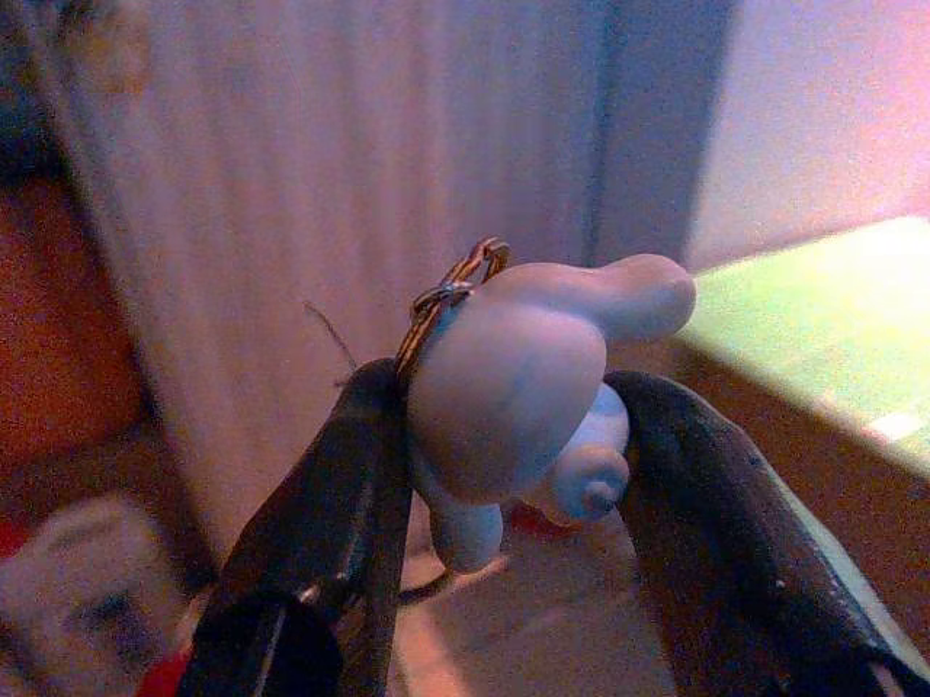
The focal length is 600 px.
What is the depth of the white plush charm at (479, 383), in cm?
8.1
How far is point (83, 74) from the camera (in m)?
0.442
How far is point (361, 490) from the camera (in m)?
0.065
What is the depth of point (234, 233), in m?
0.547
